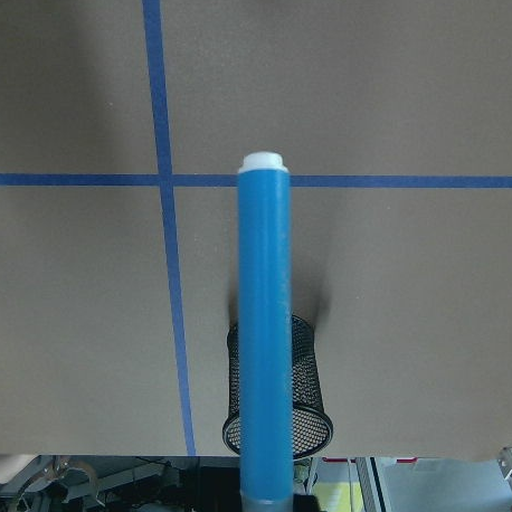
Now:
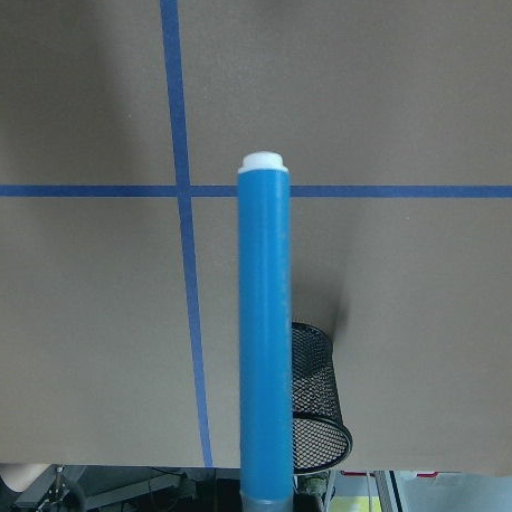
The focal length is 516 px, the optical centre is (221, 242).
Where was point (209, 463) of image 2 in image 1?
[192, 451]
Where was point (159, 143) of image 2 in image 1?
[141, 132]
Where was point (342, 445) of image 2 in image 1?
[323, 433]
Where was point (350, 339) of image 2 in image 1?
[332, 328]
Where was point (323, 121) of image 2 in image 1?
[306, 110]
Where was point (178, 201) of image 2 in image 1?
[160, 190]
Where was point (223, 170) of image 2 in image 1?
[205, 159]
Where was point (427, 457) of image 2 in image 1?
[407, 444]
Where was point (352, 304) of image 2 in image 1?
[334, 294]
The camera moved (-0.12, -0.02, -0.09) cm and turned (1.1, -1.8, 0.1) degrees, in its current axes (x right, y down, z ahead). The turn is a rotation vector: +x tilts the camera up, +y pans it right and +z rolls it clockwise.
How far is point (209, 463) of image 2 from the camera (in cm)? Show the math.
In image 1: (192, 451)
Lens distortion: small
Corrected for the turn = (192, 451) rotated by (-1.1, 1.8, -0.1) degrees = (208, 462)
Shift in x = 208 - 209 = -1 px, too small to triangulate
Estimated depth: about 62.9 cm
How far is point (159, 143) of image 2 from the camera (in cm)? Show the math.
In image 1: (141, 132)
Lens distortion: small
Corrected for the turn = (141, 132) rotated by (-1.1, 1.8, -0.1) degrees = (158, 143)
Shift in x = 158 - 159 = -1 px, too small to triangulate
Estimated depth: about 35.4 cm
